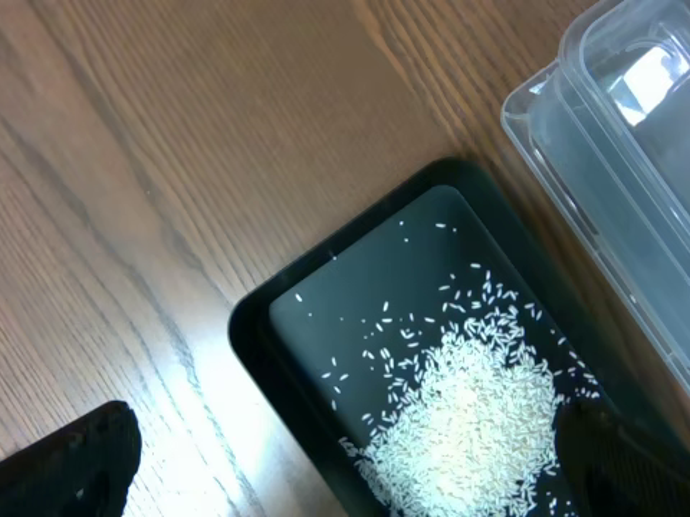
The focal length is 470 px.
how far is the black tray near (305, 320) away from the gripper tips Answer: 9.1 in
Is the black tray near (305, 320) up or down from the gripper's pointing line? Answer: down
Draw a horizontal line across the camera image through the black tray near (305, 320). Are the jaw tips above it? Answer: no
